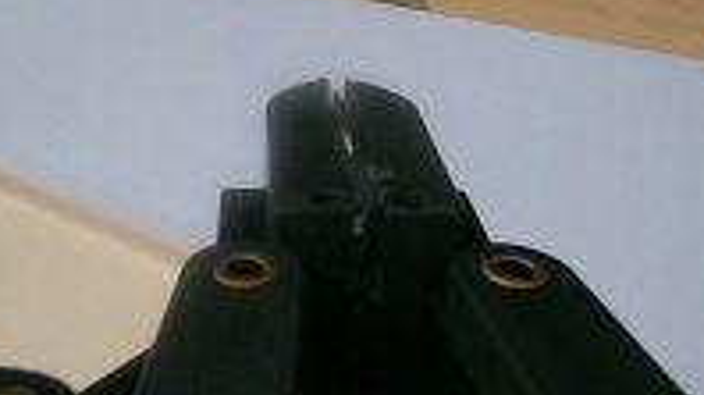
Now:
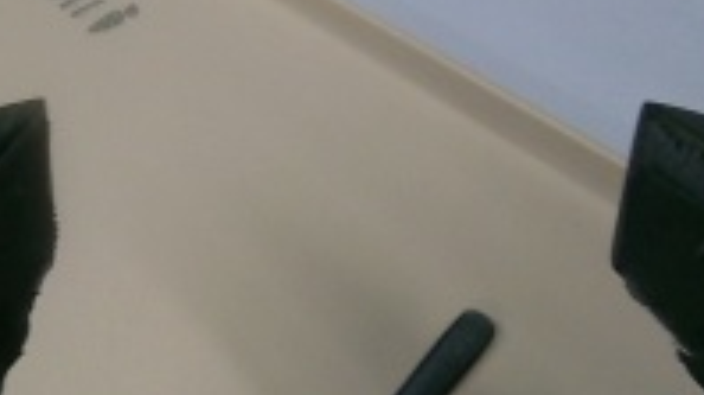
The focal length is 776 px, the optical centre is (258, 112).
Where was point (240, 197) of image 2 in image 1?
out of view
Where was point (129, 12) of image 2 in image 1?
out of view
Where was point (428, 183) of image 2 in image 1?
[37, 257]
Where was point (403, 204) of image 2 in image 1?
[24, 271]
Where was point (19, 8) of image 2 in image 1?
out of view
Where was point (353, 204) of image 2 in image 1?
out of view
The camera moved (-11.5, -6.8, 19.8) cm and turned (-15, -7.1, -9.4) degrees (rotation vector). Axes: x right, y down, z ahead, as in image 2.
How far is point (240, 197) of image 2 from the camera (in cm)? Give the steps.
Same point in image 1: out of view, so can't triangulate
Estimated depth ≈ 23.3 cm
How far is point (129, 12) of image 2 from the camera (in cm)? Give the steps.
Same point in image 1: out of view, so can't triangulate
Estimated depth ≈ 28.8 cm
